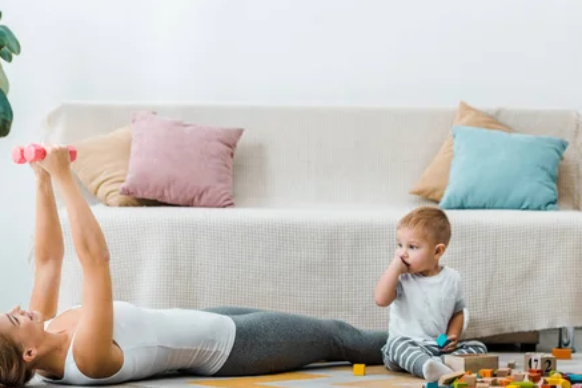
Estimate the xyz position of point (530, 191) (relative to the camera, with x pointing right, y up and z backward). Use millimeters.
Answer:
(869, 10, -4412)

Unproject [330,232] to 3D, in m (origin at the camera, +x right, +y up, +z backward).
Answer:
(0.13, -0.13, -4.04)

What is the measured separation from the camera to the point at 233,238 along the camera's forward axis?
4006mm

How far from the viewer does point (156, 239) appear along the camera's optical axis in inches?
157

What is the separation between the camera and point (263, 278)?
4020mm

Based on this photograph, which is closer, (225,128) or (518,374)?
(518,374)

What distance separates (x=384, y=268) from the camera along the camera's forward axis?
4030mm

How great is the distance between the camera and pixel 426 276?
3618mm

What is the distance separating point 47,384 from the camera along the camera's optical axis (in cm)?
321

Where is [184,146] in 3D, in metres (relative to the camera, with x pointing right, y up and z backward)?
(-0.39, 0.18, -4.51)

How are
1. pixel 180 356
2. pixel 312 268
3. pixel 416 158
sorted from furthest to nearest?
pixel 416 158 → pixel 312 268 → pixel 180 356

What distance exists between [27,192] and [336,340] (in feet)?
6.12

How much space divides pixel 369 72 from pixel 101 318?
233 centimetres

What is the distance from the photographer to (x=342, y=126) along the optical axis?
15.6 ft

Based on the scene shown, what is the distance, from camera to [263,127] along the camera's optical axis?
477cm

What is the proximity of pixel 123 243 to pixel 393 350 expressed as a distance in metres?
1.00

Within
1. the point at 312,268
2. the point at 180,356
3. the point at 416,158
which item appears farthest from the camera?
the point at 416,158

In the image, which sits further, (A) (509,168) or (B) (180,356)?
(A) (509,168)

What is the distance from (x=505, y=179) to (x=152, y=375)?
5.50ft

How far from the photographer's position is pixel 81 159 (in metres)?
4.55

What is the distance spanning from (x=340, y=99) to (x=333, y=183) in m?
0.45

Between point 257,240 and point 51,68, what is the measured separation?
1.44 m
